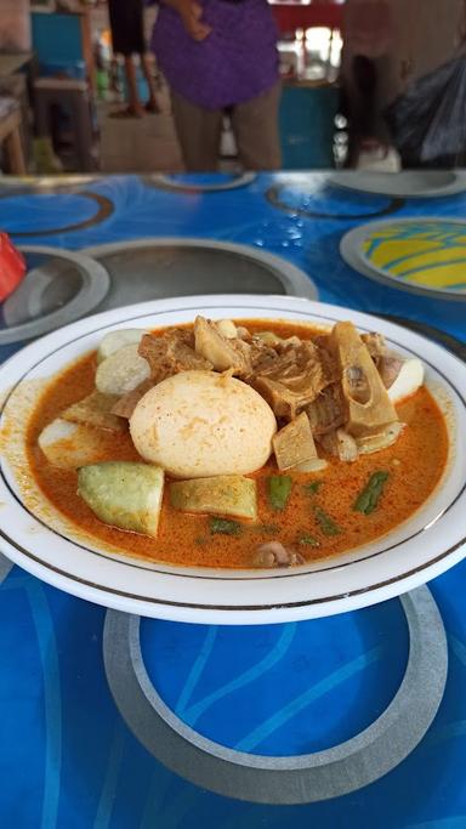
Quick one: point <212, 685> nearer the lens than point <403, 284>? -> yes
Camera-to-meat piece in broth near <361, 384> range, in m? -> The camera is 0.362 metres from the meat piece in broth near <361, 384>.
Distance from point <403, 284> to the meat piece in broth near <361, 384>, in m? -> Best guess: 0.184 metres.
How far off is point <382, 414> from the boiled egg near <203, 426>, in m? -> 0.072 metres
